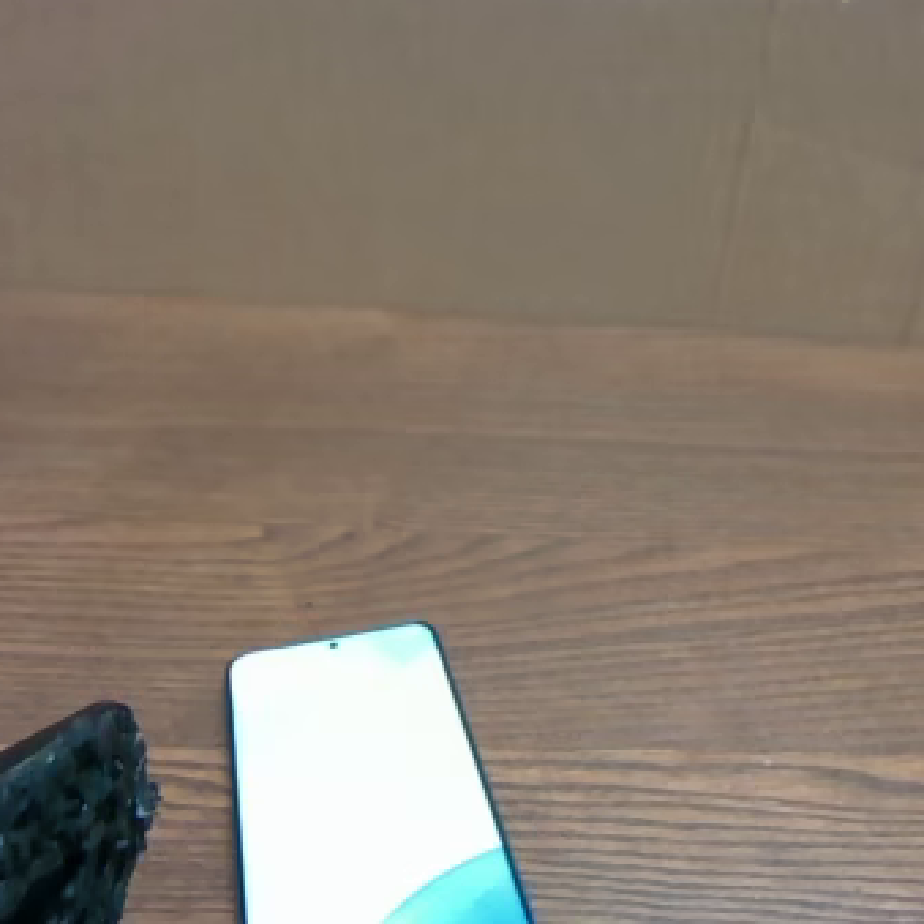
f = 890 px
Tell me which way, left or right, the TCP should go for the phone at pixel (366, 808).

Left.

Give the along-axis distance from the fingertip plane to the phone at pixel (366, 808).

119 mm.

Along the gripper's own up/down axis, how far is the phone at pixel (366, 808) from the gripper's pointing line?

Down by 145 mm.

